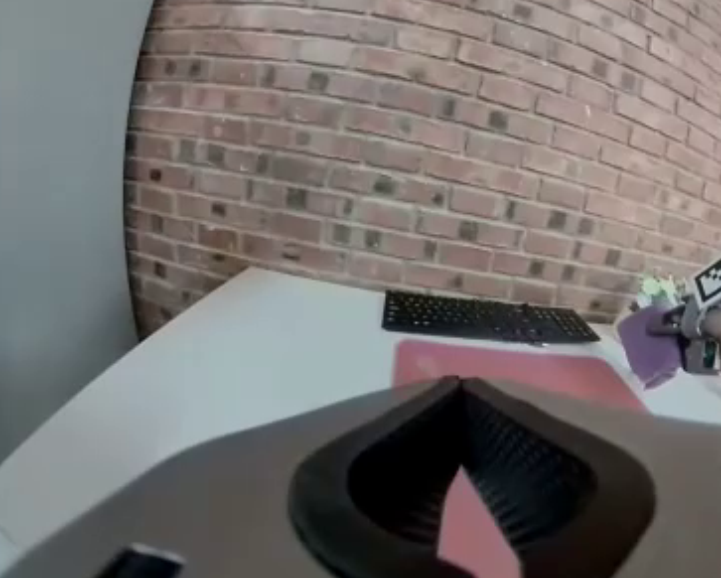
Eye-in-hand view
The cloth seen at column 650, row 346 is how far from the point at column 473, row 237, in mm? 393
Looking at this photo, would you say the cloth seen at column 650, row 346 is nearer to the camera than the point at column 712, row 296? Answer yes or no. no
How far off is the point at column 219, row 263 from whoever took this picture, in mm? 706
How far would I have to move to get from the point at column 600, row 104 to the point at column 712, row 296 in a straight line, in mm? 460
